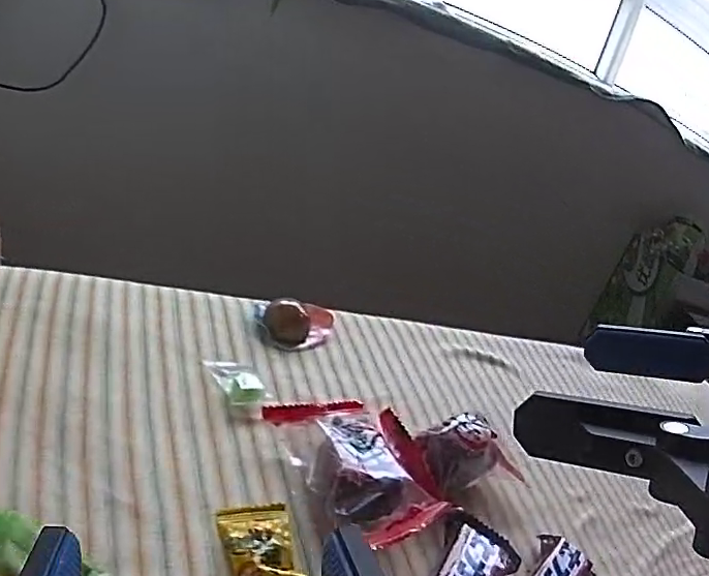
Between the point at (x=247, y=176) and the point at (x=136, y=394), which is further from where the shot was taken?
My answer is the point at (x=247, y=176).
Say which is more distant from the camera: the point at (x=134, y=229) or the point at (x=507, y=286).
Probably the point at (x=507, y=286).
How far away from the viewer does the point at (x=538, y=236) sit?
I'd estimate 37.5 inches.
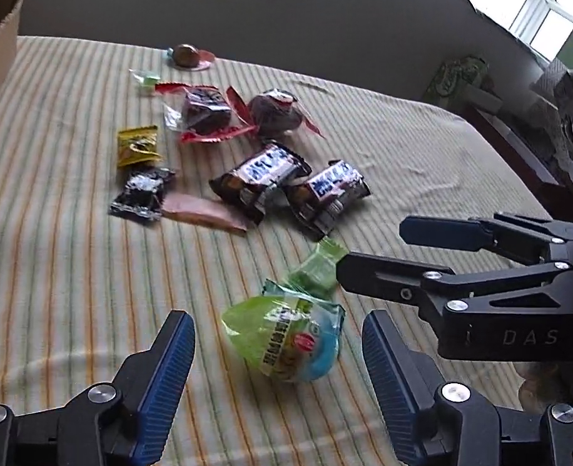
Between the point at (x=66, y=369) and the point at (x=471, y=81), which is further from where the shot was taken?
My answer is the point at (x=471, y=81).
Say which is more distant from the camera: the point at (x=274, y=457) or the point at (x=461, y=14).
Probably the point at (x=461, y=14).
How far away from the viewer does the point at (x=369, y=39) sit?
I'd estimate 32.4 inches.
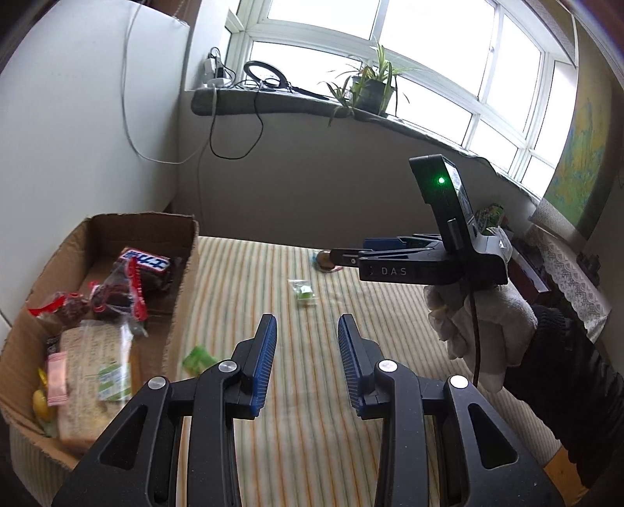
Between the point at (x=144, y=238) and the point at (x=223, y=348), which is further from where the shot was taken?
My answer is the point at (x=144, y=238).
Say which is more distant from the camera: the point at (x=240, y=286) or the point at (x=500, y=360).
Probably the point at (x=240, y=286).
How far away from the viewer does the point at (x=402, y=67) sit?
I'd estimate 39.7 inches.
